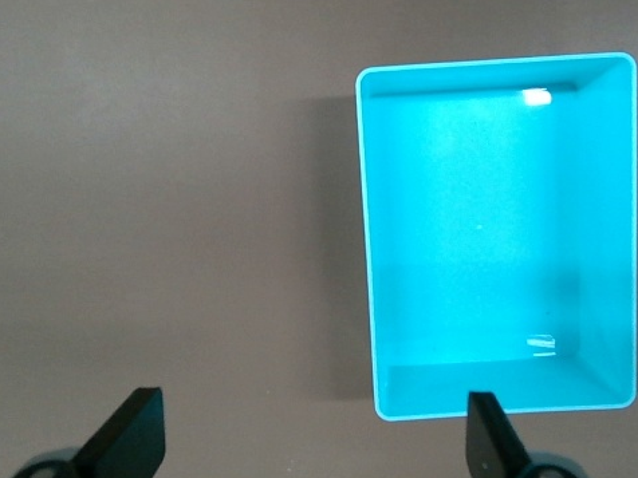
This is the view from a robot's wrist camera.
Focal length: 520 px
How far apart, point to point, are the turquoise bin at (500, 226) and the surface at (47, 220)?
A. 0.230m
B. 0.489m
B

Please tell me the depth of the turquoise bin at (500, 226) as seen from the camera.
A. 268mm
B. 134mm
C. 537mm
C

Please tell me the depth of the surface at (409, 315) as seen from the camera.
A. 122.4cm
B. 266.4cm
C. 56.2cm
C

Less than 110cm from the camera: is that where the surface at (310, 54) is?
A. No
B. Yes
B

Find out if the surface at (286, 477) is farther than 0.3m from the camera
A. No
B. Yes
B

